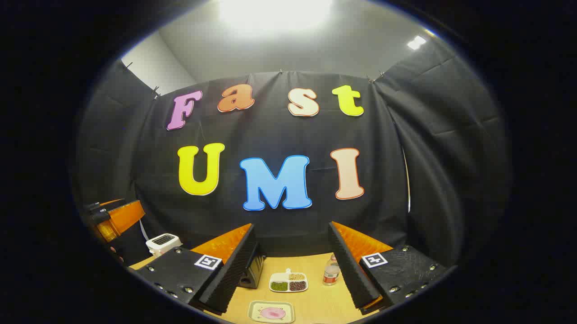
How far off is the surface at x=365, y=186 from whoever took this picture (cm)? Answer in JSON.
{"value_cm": 76.3}
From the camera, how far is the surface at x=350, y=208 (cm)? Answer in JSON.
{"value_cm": 73.3}
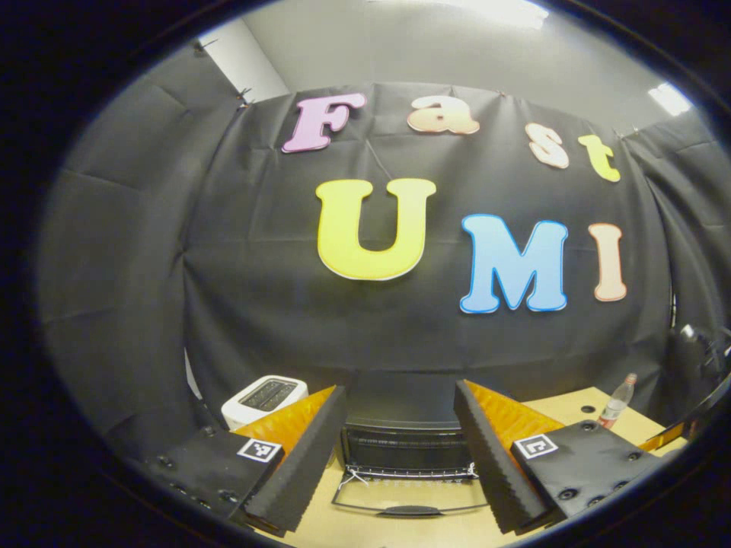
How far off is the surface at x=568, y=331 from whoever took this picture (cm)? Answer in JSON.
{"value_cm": 56.8}
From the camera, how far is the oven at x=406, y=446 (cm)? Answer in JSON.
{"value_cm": 41.3}
